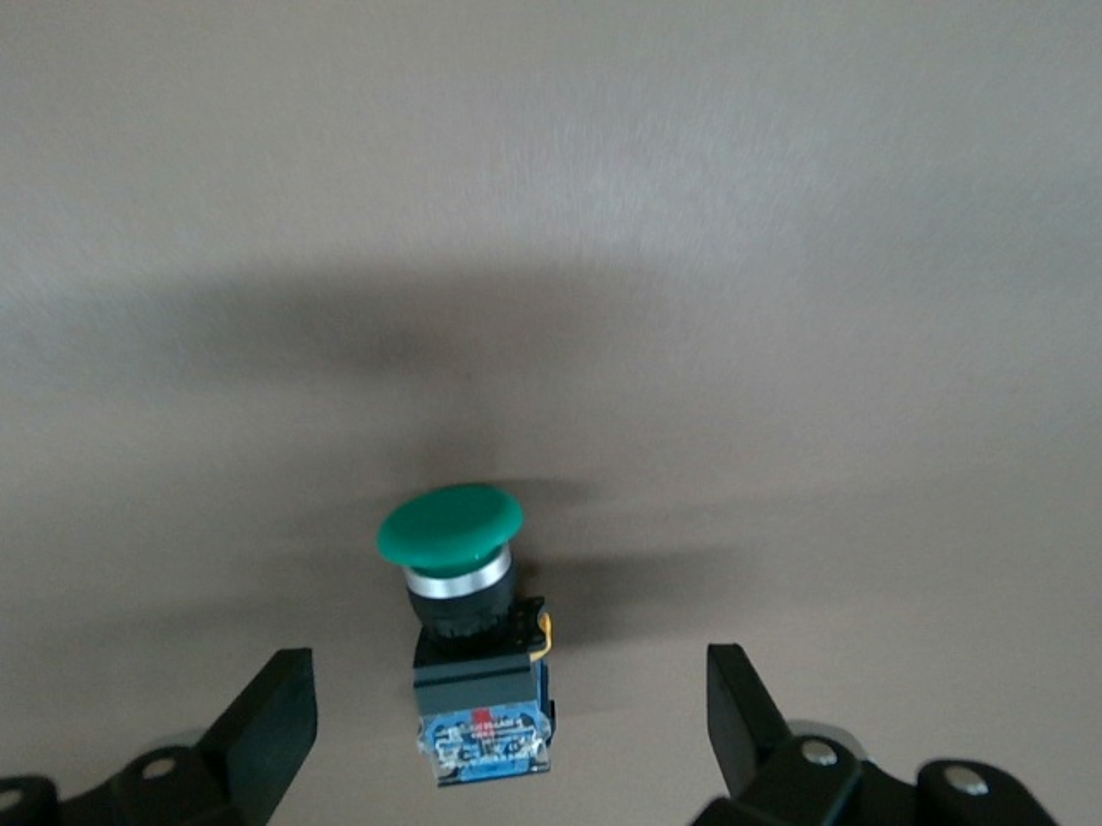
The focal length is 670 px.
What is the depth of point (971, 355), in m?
0.185
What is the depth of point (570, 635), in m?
0.204
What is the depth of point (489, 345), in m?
0.182
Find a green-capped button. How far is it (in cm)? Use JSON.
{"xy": [445, 532], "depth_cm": 17.1}
